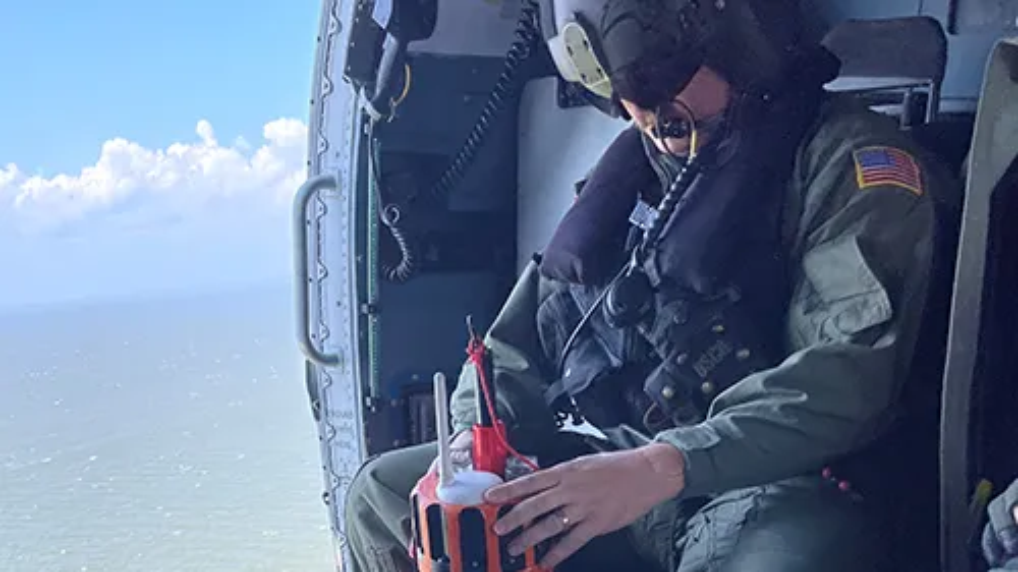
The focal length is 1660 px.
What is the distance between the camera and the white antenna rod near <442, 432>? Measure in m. 1.52
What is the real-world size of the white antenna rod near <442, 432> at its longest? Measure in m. 0.10
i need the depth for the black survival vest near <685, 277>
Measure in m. 1.71
